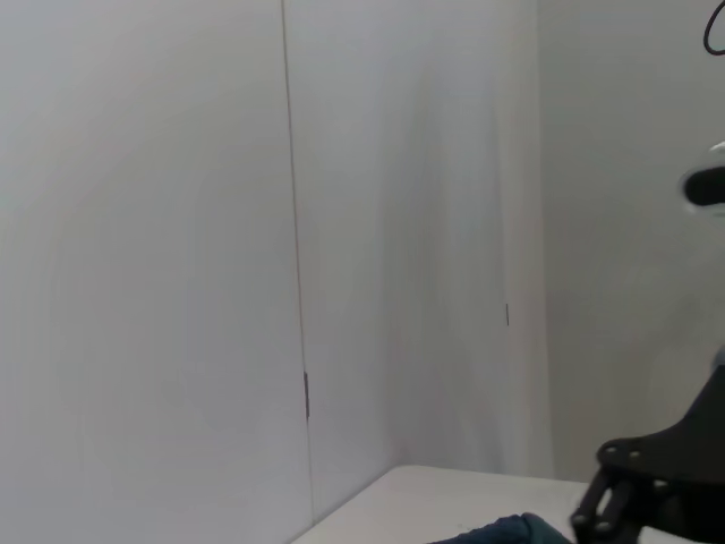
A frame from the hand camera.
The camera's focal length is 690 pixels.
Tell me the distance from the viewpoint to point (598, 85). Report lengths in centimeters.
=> 160.4 centimeters
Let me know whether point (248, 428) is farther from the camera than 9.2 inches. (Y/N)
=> Y
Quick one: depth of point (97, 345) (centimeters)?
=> 44.1 centimeters
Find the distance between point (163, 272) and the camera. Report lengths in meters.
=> 0.494 meters
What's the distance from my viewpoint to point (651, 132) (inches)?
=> 61.2 inches
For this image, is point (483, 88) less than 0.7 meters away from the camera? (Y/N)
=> N
